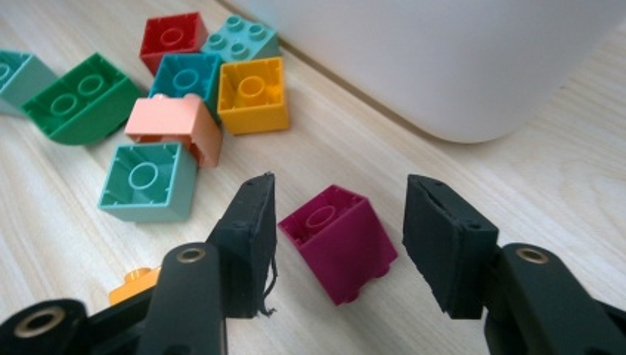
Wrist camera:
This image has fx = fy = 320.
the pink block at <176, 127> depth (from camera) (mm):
138
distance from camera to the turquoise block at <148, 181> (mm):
147
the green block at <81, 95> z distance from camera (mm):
166
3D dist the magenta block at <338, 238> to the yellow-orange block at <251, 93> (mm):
101
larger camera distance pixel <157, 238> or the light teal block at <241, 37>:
light teal block at <241, 37>
